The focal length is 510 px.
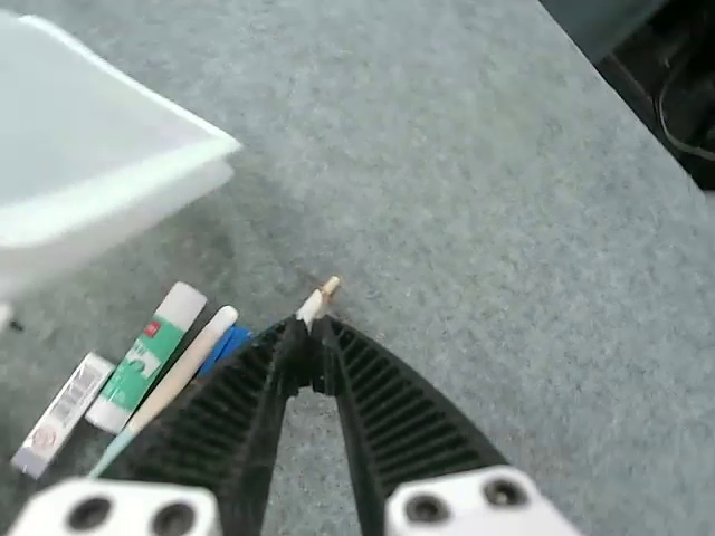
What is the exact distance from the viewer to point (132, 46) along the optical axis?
313mm

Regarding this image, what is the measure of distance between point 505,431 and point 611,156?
218 mm

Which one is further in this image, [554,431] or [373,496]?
[554,431]

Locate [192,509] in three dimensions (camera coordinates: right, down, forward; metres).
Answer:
(-0.022, 0.035, 0.072)

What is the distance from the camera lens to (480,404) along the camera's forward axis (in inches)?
12.31

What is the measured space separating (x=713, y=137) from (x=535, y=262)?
1.281 meters

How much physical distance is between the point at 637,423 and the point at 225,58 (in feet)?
1.172

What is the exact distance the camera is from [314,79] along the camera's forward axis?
33.7cm

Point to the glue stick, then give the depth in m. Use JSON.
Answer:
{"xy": [150, 353], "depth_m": 0.262}

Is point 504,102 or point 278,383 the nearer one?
point 278,383

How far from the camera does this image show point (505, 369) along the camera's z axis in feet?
1.056

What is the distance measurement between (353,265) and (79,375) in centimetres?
15.9

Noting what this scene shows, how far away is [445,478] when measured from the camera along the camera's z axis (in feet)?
0.264

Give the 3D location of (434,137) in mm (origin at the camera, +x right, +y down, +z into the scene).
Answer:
(56, -86, 348)

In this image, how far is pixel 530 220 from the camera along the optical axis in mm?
351

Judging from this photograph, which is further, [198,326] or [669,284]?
[669,284]

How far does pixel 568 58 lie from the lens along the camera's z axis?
390mm

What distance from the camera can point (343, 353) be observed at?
120mm
